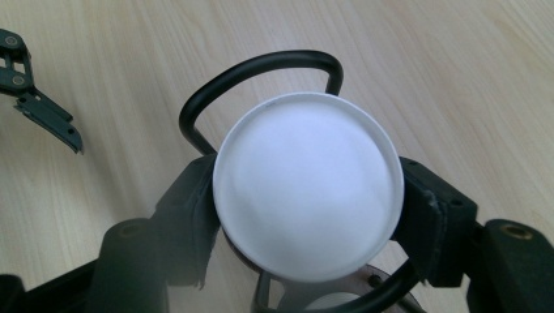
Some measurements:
Is it the white cup at (307, 187) or the spot at pixel (120, 208) that's closer to the camera? white cup at (307, 187)
Range to the spot at pixel (320, 231)? Use cm. Number only. 7.3
Checking: how far is the spot at pixel (437, 16) from my camera right now? Use cm. Number only. 25.0
Where along the depth axis is the spot at pixel (30, 282), counting from the camera? Use cm. Number only. 21.2
Camera distance of the spot at pixel (152, 101)? Use cm. Number only. 24.1
Distance between the spot at pixel (64, 89) and the white cup at (307, 187) please
Use cm. Number only. 26.7
Say the depth of the spot at pixel (64, 89). Use cm. Number only. 24.7
